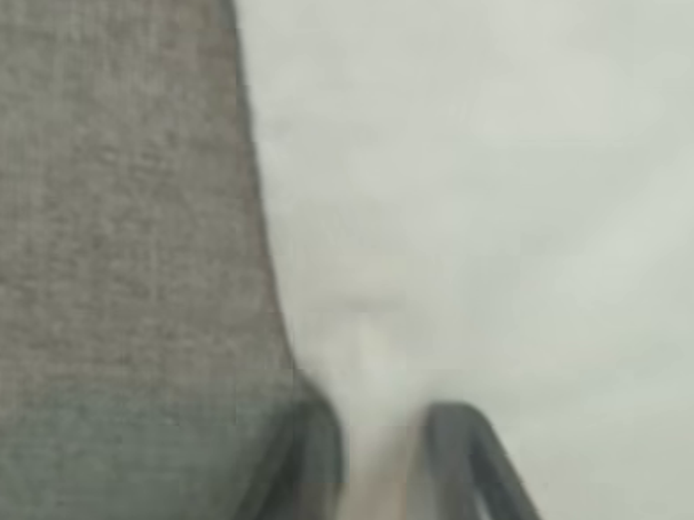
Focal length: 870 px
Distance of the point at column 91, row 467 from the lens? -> 10.1 cm.
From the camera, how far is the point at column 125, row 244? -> 10.0 cm.
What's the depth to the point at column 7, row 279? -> 9.9 cm.
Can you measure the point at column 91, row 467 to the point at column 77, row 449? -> 0.3 cm.
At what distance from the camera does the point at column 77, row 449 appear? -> 10.1 cm.
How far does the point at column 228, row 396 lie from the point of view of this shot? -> 10.0 cm.
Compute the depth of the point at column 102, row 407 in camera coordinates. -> 10.1 cm.
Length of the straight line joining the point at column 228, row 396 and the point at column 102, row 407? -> 1.5 cm.
